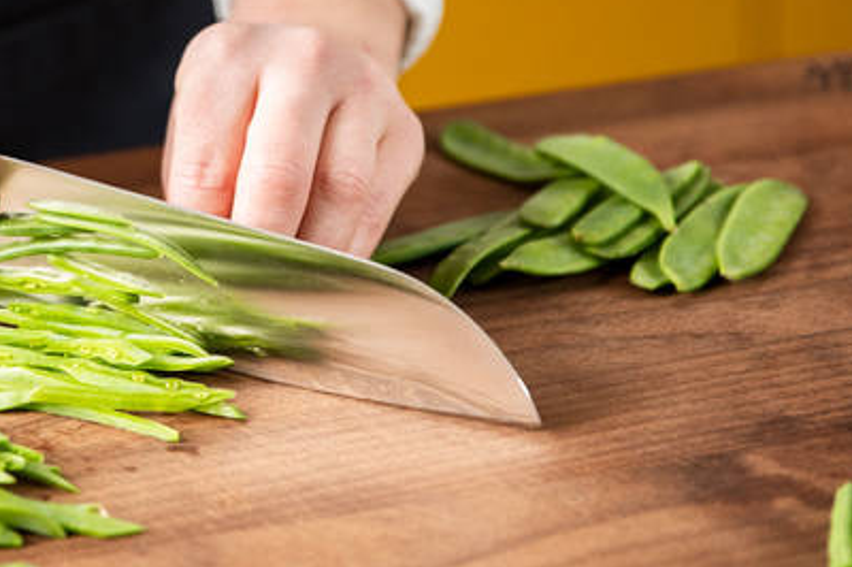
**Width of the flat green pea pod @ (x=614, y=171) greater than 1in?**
no

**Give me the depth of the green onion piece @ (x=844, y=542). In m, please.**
about 0.74m

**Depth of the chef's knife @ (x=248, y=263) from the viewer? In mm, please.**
about 858mm

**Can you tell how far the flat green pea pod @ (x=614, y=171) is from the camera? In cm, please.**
about 99cm

